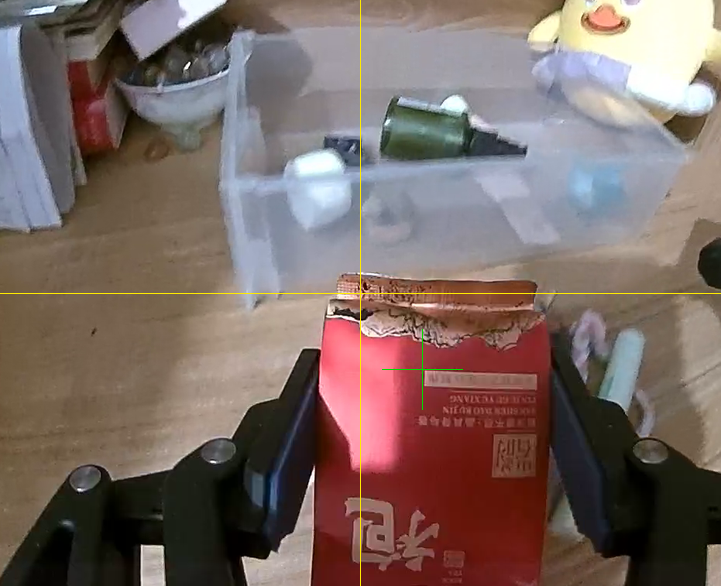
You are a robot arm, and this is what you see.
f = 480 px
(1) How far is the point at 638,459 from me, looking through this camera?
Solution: 0.069 metres.
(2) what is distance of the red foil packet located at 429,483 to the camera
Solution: 0.099 metres.
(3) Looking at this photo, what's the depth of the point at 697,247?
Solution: 0.282 metres.
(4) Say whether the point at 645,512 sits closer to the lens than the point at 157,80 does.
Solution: Yes.
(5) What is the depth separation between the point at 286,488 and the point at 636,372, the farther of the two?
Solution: 0.113 metres.
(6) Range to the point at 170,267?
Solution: 0.250 metres.
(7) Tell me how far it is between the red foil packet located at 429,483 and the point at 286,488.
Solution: 0.033 metres.
